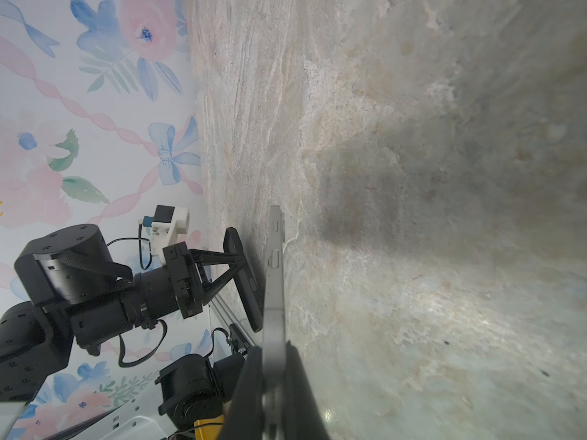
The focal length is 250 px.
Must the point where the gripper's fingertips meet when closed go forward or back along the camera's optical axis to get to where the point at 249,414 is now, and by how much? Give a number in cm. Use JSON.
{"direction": "back", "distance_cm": 3.2}

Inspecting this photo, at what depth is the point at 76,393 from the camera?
0.549 meters

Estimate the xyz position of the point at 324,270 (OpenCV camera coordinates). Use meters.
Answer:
(0.029, 0.047, 0.246)

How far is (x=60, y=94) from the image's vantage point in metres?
0.469

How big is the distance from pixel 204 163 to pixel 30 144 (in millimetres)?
335

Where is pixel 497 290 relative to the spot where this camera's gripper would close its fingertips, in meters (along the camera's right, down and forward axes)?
(0.112, -0.017, 0.041)

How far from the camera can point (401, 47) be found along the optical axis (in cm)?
15.7

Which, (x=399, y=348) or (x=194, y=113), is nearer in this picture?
(x=399, y=348)

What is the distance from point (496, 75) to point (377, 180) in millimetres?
78

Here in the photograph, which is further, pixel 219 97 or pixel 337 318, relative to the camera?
pixel 219 97

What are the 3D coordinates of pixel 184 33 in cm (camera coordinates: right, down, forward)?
(-27.1, -43.3, 59.0)

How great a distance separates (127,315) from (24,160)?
44.2 centimetres

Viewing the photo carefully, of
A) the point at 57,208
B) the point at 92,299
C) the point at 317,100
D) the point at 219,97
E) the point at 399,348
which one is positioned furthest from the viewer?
the point at 57,208

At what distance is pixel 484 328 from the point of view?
0.141 meters

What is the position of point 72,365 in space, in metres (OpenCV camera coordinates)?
(-0.521, 0.321, 0.535)

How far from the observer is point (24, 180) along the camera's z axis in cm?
44.6

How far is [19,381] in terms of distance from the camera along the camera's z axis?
21.8 centimetres

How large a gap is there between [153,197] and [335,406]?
0.561 metres

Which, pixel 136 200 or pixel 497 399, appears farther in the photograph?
pixel 136 200

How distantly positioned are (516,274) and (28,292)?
0.371 m

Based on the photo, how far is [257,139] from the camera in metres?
0.329

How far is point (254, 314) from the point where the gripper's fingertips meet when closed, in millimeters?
318

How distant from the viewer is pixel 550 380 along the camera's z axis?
123 millimetres

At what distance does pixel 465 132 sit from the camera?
5.37 inches

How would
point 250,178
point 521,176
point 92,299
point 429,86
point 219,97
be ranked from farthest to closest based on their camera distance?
point 219,97 → point 250,178 → point 92,299 → point 429,86 → point 521,176

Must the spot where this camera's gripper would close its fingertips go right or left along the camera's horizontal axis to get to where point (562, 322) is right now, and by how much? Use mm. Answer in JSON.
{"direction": "right", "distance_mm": 125}

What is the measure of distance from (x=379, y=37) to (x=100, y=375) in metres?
0.825
